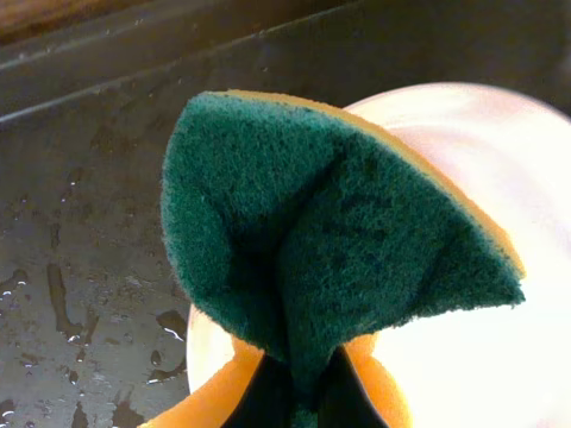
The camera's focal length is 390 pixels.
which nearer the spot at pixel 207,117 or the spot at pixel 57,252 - The spot at pixel 207,117
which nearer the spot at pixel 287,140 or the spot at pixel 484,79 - The spot at pixel 287,140
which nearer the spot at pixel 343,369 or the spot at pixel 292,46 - The spot at pixel 343,369
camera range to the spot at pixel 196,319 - 0.149 m
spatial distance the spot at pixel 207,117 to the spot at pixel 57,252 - 0.104 m
